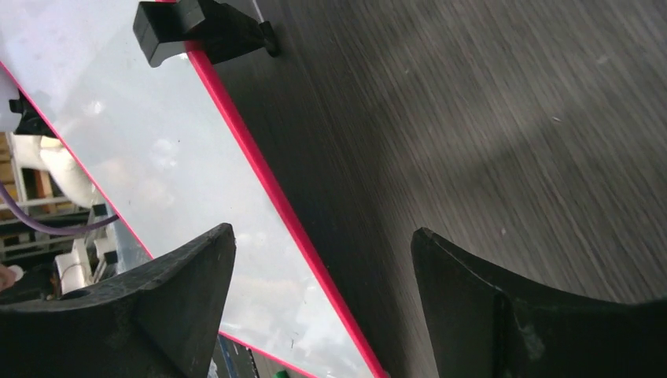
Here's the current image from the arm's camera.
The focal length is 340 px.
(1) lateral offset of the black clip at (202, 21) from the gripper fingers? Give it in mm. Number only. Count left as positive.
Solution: 39
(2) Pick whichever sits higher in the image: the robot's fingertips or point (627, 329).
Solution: the robot's fingertips
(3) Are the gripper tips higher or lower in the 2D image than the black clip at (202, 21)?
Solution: lower
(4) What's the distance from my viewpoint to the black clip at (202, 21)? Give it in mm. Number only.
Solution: 113
